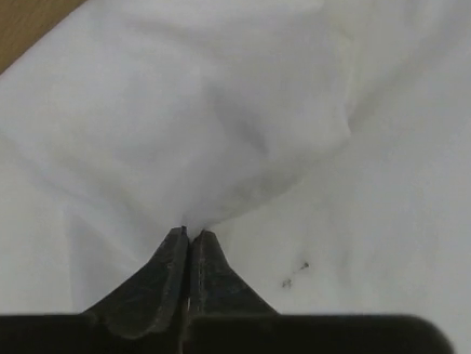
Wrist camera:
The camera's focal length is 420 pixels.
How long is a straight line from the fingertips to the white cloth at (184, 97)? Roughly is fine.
5 centimeters
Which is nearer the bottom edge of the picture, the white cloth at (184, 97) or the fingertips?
the fingertips
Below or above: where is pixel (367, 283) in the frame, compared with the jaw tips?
below
